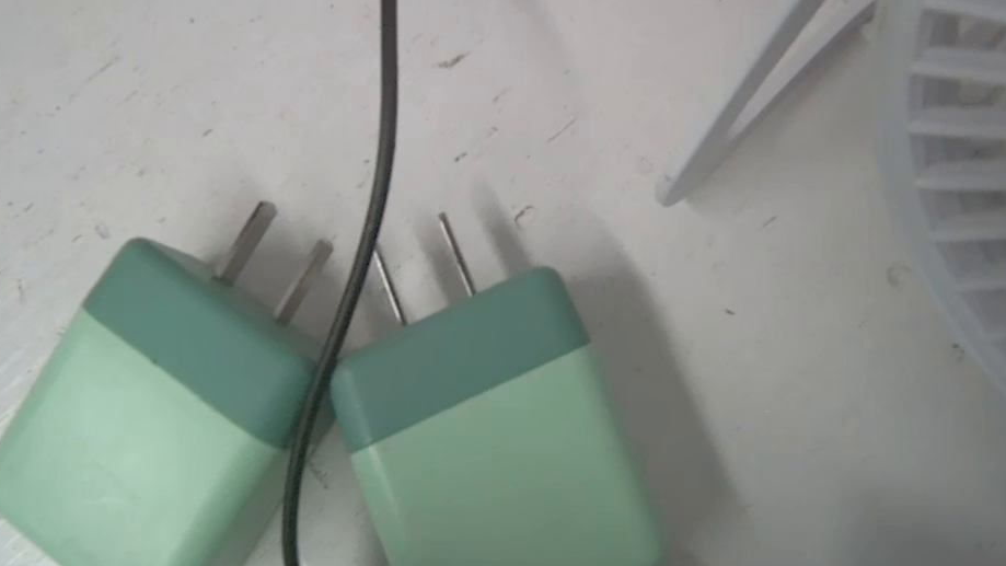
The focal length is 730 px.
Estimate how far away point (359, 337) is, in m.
0.140
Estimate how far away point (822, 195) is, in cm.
13.9
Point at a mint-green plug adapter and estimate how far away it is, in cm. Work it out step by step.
Pixel: (135, 471)
Endpoints: (65, 335), (284, 466)
Size in pixels = sqrt((284 - 65)^2 + (466 - 335)^2) = 255 px
Physical size: about 4.0 cm
Depth = focal length * physical size / size in pixels = 730 * 4.0 / 255 = 11.5 cm
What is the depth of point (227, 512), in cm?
11.3
